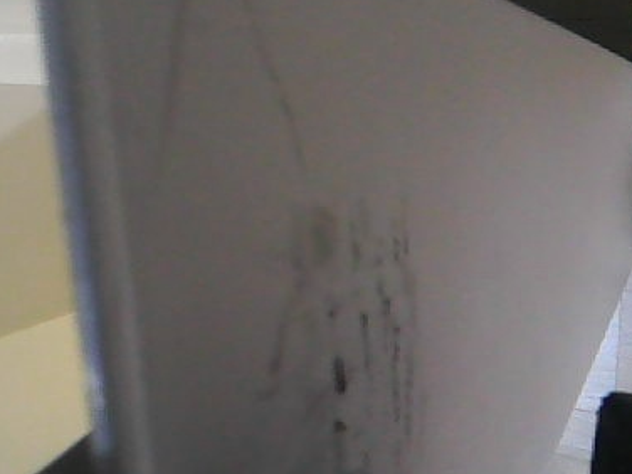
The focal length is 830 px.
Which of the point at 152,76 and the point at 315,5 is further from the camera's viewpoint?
the point at 315,5

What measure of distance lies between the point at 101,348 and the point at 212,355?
12 mm

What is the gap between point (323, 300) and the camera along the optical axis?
105 mm

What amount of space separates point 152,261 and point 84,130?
14mm

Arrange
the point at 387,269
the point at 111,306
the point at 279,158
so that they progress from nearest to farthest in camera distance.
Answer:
1. the point at 111,306
2. the point at 279,158
3. the point at 387,269

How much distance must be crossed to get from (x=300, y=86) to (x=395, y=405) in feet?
0.165

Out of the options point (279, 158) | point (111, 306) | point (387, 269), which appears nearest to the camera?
point (111, 306)

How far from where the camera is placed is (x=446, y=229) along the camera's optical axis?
0.465ft

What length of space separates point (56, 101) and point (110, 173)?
0.51 inches

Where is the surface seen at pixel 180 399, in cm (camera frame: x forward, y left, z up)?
(9.6, 1.5, -1.8)

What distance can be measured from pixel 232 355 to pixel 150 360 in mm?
11

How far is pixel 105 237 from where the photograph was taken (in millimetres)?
78

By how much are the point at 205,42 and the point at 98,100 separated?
0.016 meters

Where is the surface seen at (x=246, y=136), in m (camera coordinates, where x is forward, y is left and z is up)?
(0.095, 0.008, 0.011)

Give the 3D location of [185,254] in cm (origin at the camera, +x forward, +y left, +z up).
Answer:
(8.5, 1.3, -0.2)

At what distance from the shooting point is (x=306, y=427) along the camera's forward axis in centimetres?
10.0

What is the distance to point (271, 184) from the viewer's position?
0.318 feet

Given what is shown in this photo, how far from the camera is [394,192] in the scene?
0.401ft

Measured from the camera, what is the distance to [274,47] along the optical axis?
102mm

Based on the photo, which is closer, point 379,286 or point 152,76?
point 152,76

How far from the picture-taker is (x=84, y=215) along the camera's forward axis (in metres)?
0.078

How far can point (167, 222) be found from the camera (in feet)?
0.273
